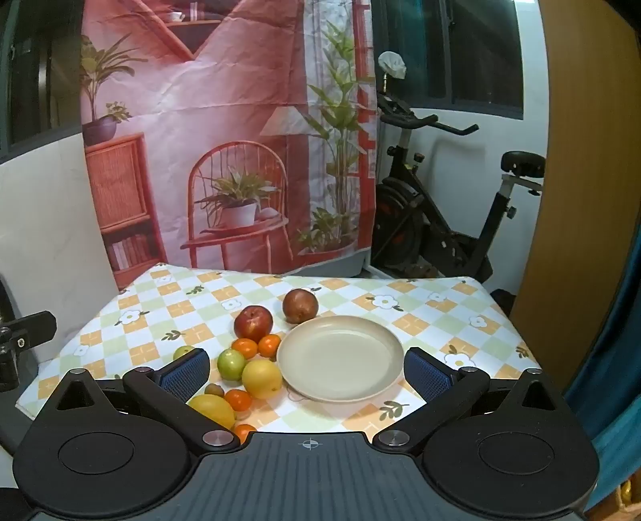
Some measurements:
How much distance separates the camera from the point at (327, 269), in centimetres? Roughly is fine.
148 cm
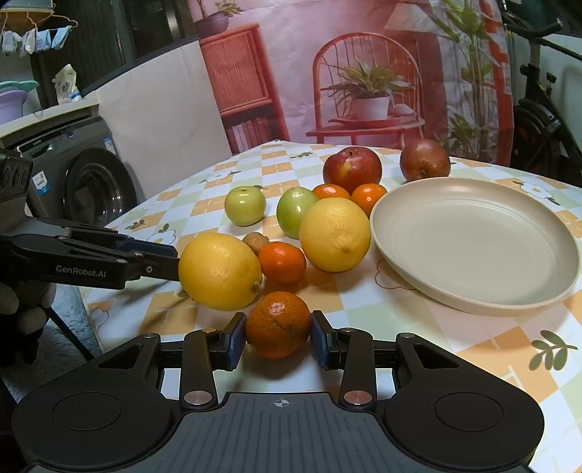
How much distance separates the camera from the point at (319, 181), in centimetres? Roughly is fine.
38 cm
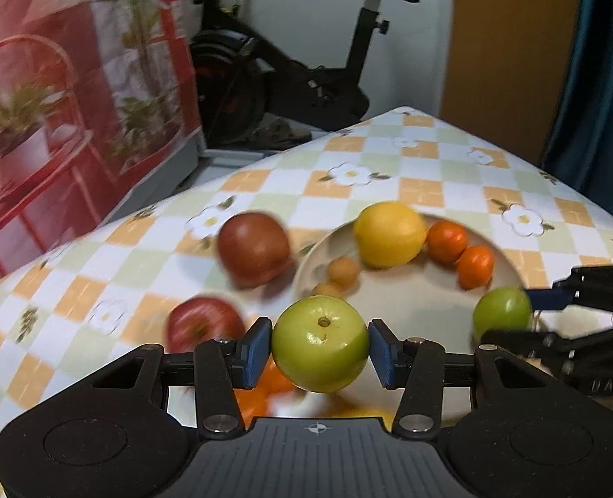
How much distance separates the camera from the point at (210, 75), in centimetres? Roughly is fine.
113 cm
